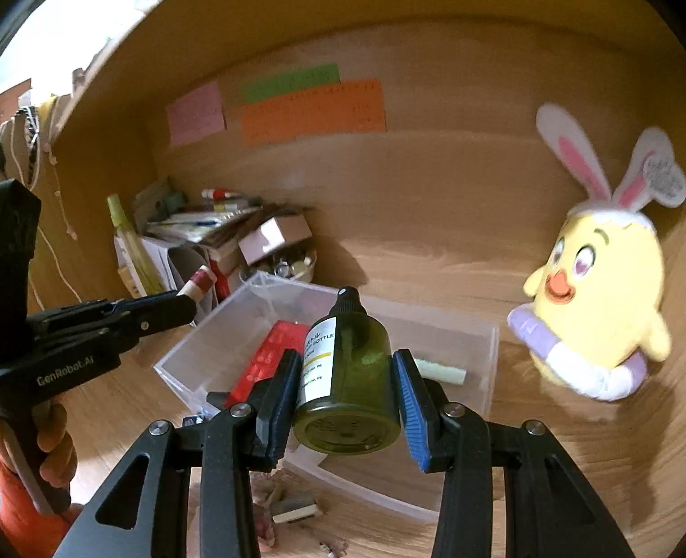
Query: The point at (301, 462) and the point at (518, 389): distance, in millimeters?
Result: 218 millimeters
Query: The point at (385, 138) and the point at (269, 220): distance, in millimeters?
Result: 172 millimeters
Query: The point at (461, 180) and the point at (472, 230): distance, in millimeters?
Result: 62 millimeters
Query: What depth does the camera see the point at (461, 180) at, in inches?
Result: 11.0 inches
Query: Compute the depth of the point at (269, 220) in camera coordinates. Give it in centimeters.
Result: 33.6 centimeters
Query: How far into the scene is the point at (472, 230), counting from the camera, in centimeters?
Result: 30.4 centimeters
